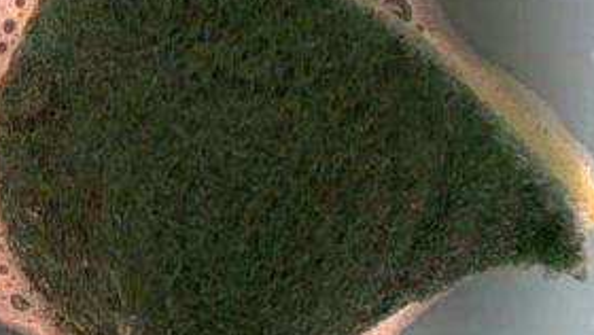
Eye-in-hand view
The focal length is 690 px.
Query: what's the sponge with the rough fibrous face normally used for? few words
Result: scrubbing dishes
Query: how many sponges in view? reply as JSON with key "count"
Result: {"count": 1}
Query: Work out how far the sponge at column 238, row 198 is from the camera's viewpoint.
Result: 3.1 in
Query: What's the camera depth reading for the surface at column 448, row 172?
Result: 3.4 in
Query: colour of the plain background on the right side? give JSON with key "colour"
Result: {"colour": "grey"}
